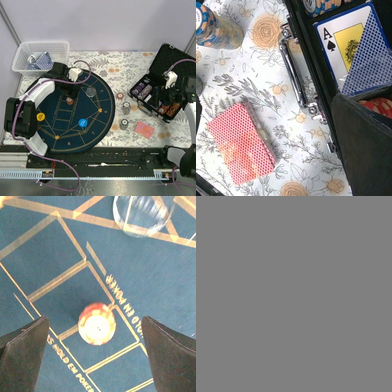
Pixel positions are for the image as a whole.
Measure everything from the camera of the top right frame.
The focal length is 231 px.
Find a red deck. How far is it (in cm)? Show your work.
Pixel: (241, 142)
Edges: (226, 109), (258, 177)
Apparent size = sqrt((258 - 226)^2 + (177 - 109)^2) = 75 px
True size ≈ 9.5 cm
Depth = focal length * true size / apparent size = 231 * 9.5 / 75 = 29.3 cm
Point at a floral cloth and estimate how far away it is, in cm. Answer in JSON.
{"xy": [263, 47], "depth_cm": 31.2}
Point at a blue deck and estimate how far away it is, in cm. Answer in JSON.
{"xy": [366, 60], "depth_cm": 24.6}
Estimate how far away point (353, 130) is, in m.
0.111
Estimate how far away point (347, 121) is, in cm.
12.0
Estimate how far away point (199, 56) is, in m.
0.343
